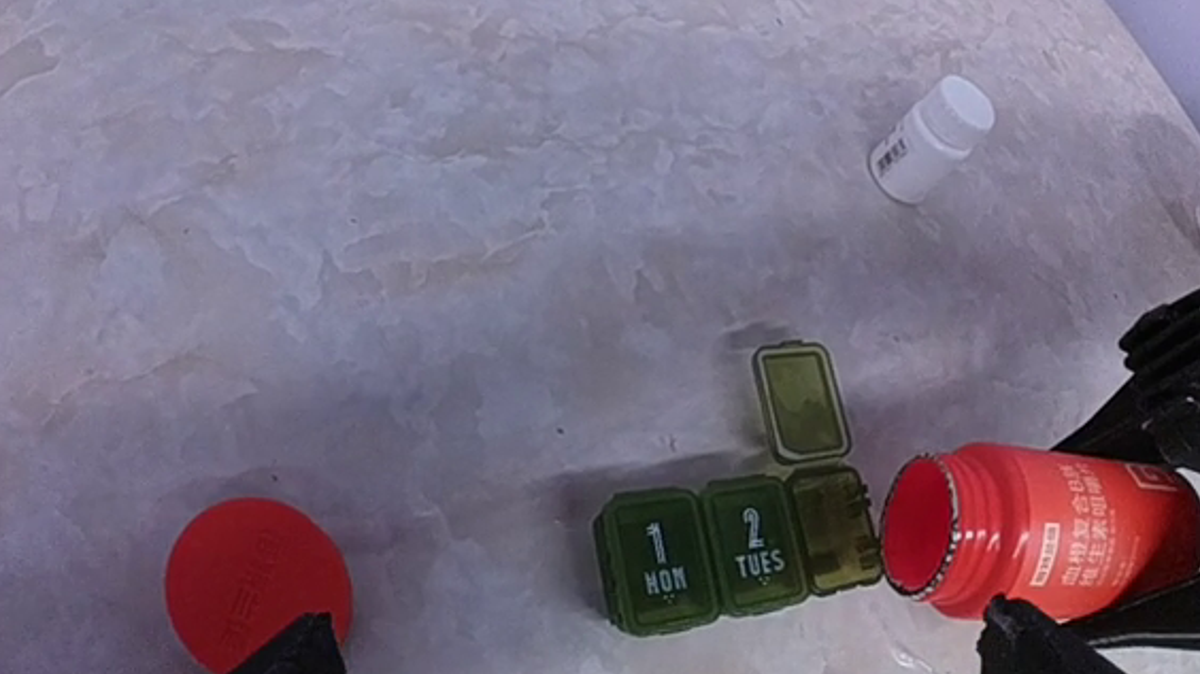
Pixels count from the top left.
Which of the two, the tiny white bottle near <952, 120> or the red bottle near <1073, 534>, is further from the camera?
The tiny white bottle
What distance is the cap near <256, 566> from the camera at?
16.9 cm
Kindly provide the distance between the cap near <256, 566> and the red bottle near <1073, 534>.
21.7 cm
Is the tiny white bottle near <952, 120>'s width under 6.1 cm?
Yes
